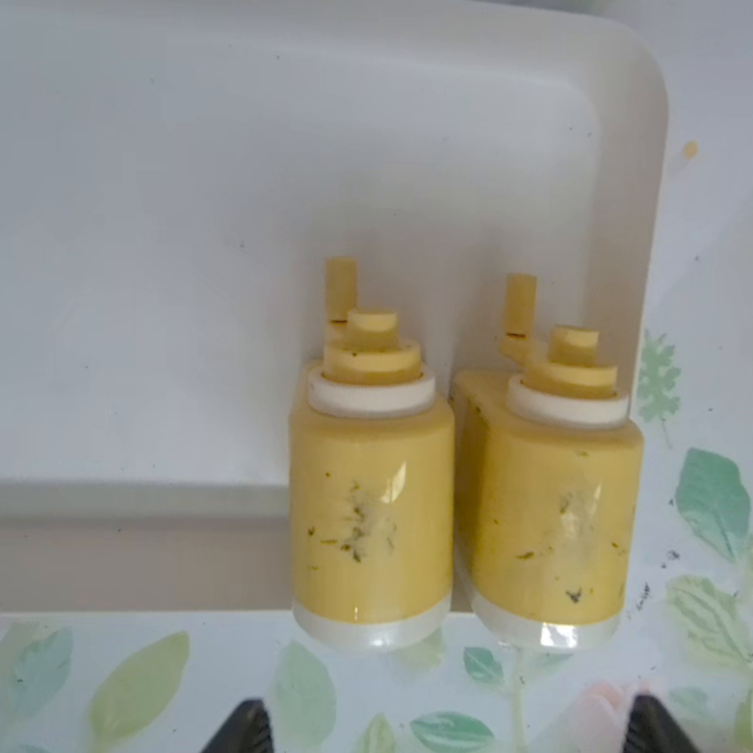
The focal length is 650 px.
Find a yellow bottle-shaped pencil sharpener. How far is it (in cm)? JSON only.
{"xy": [369, 421], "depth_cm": 16.8}
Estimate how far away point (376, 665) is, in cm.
27.5
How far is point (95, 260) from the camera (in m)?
0.23
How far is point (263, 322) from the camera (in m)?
0.24
